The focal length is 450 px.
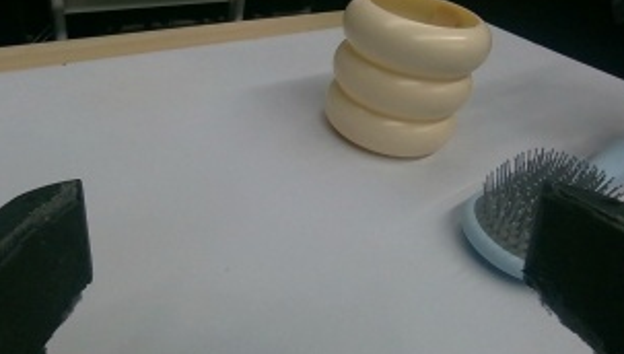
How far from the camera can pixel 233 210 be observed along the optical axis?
263 mm

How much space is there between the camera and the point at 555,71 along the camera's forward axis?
0.567 meters

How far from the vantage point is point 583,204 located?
7.8cm

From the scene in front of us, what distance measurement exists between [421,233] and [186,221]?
143 millimetres

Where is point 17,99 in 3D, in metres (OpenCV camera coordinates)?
(-0.215, -0.056, 0.304)

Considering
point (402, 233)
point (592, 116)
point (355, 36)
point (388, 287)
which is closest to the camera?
point (388, 287)

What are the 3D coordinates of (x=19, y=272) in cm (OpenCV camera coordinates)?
(-4.3, 1.4, 6.1)

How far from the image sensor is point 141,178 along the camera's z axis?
268 millimetres

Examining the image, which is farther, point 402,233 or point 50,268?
point 402,233

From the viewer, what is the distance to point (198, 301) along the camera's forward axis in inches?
8.30

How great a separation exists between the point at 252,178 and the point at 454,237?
0.132 m

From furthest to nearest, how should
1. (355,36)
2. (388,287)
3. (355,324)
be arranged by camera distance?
(355,36) > (388,287) > (355,324)

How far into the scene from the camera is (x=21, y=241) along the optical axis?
0.062m

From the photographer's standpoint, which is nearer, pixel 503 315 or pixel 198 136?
pixel 503 315

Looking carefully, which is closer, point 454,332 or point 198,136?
point 454,332

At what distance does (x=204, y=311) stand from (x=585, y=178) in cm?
25.0

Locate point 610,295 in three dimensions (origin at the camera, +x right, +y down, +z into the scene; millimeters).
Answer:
(46, 18, 75)

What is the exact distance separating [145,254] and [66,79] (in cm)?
19.7

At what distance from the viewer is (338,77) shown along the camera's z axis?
33.0 centimetres

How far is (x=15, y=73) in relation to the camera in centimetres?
33.1

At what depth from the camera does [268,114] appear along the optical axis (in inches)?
14.06

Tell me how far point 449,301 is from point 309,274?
76mm
